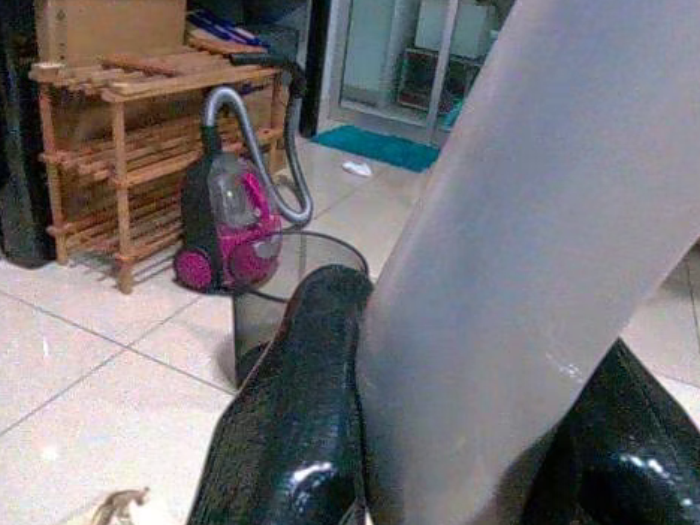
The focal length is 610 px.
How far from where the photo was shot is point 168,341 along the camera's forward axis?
1177 millimetres

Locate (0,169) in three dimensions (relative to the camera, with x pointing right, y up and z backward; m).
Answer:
(-0.717, 0.192, -1.270)

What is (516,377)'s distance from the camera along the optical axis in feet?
0.197

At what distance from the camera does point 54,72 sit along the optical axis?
1180 millimetres

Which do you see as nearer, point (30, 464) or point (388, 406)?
point (388, 406)

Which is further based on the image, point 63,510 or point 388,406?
point 63,510

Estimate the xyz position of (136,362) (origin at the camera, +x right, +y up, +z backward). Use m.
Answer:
(-0.383, -0.179, -1.119)

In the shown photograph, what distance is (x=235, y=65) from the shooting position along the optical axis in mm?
1393

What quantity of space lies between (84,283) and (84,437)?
1.458 ft

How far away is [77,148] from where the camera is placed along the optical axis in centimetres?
132.3

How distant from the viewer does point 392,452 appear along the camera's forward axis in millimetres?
65

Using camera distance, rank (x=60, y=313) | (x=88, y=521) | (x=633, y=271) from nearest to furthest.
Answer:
(x=633, y=271), (x=88, y=521), (x=60, y=313)

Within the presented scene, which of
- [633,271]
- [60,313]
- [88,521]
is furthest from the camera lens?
[60,313]

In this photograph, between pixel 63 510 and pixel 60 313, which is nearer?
pixel 63 510

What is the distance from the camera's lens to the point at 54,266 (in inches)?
53.43

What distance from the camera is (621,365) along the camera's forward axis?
0.065 m

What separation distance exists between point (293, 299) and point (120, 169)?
1.189 metres

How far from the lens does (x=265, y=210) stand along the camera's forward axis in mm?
1320

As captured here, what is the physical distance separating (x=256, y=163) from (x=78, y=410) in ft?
2.268

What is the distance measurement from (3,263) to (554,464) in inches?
59.00

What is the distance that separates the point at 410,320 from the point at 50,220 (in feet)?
4.712

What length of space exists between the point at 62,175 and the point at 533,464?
1403 millimetres

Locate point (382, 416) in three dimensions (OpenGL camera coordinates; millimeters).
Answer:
(3, -16, -64)
